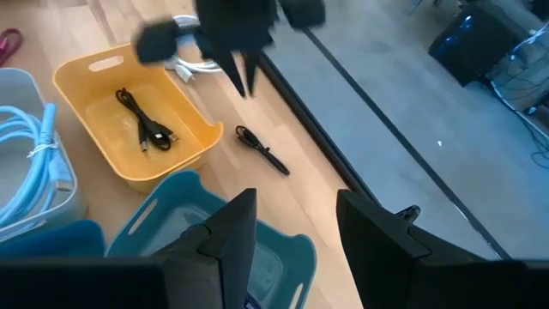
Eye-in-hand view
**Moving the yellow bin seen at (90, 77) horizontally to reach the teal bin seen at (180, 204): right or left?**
Right

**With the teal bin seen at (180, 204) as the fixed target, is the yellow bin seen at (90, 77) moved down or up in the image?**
Down

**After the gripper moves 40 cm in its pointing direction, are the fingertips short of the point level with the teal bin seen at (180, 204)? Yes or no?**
No

